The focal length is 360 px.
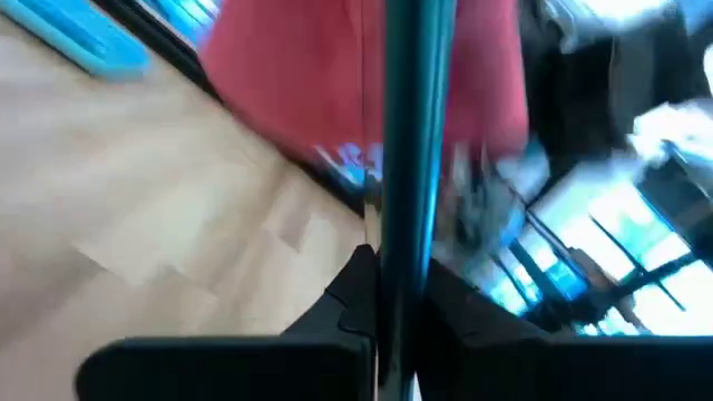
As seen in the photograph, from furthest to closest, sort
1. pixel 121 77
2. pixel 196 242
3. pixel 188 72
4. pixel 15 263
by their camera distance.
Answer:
pixel 188 72
pixel 121 77
pixel 196 242
pixel 15 263

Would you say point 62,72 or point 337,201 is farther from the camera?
point 337,201

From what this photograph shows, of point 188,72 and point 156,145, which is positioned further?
point 188,72

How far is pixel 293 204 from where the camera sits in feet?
1.55

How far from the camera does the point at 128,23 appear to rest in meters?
0.52

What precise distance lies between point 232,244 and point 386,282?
27.6 centimetres

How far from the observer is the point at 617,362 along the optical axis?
1.37 inches

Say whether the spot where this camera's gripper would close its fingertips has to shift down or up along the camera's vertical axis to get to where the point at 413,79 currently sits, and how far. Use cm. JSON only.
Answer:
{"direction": "up", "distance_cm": 3.7}

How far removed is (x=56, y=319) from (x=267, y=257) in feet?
0.58

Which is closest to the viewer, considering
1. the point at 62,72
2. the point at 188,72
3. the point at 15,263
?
the point at 15,263

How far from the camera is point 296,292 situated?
0.34 meters

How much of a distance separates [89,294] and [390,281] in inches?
8.04

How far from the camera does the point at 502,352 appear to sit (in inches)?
1.92

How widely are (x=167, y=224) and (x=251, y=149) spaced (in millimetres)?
243

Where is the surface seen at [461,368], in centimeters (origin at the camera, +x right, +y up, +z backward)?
(1.8, -2.8, -6.2)

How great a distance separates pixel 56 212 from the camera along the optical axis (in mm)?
221

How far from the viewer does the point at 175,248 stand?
26.8 cm

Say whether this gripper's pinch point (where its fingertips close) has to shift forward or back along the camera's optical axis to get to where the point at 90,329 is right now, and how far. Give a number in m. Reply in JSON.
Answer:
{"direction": "forward", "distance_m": 0.076}

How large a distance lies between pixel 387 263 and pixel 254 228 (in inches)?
12.44

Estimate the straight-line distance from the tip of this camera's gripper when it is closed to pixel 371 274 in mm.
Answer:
26

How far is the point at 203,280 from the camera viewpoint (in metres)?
0.27

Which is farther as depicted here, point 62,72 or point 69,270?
point 62,72

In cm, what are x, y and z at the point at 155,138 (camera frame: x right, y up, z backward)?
(-20.4, 6.5, -35.9)

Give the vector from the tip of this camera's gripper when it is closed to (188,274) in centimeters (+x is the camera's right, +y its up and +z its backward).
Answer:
(-13.3, -3.2, -14.9)

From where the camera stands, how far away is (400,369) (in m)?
0.08

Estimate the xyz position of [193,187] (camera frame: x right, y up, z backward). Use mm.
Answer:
(-158, 15, -343)

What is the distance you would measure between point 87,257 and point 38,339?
5.7 centimetres
